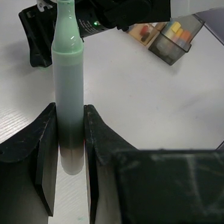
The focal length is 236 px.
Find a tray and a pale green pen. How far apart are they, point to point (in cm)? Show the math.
Tray: at (177, 35), depth ≈ 59.4 cm
Pale green pen: at (68, 73), depth ≈ 10.2 cm
Gap in the image plane ≈ 27.5 cm
Depth gap = 59.4 - 10.2 = 49.2 cm
Distance = √(gap in the image plane² + depth gap²) = √(27.5² + 49.2²) = 56.4 cm
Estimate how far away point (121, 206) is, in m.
0.030
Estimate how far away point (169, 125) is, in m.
0.495
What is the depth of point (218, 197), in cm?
3.1
